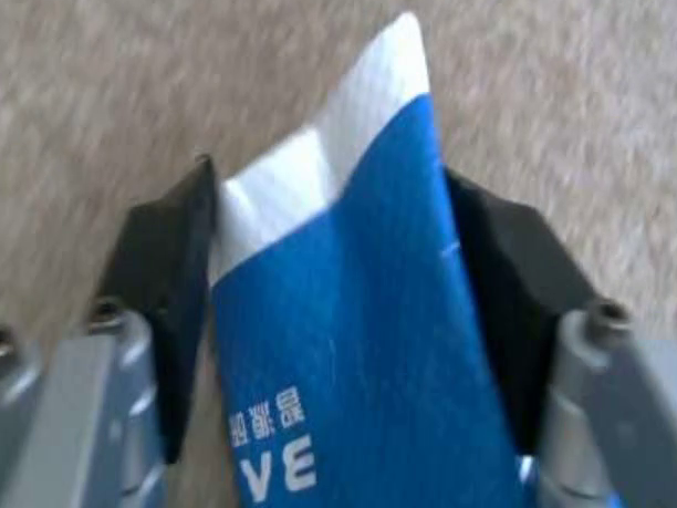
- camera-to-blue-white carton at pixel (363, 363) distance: 10.9 centimetres.
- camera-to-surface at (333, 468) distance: 10.8 centimetres.
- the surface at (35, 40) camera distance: 13.4 centimetres.
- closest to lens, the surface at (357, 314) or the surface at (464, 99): The surface at (357, 314).
